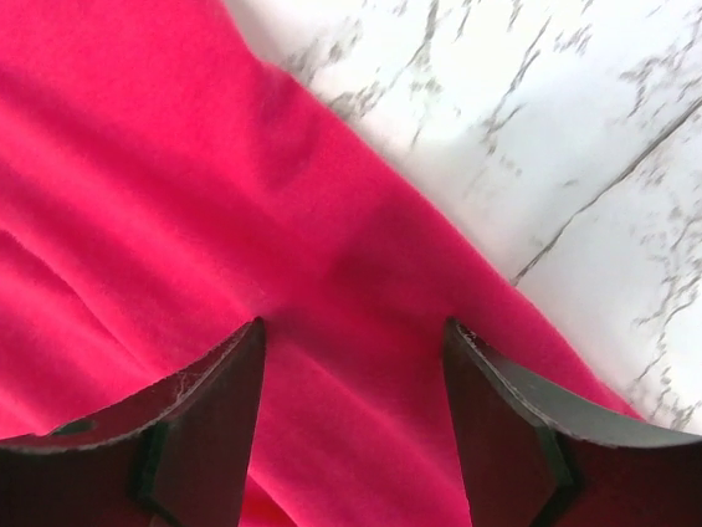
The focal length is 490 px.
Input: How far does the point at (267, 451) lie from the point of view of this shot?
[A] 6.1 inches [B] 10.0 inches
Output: [A]
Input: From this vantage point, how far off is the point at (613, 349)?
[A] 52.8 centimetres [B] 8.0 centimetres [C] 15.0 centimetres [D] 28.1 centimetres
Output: [C]
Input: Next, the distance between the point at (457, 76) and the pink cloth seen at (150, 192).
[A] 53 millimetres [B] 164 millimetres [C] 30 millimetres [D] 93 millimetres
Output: [D]
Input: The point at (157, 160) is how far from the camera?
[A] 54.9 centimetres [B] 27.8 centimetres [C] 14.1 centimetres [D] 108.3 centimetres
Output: [C]
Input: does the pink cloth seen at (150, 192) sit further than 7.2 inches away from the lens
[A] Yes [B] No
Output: [B]
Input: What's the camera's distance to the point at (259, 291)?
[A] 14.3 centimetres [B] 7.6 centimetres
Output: [A]
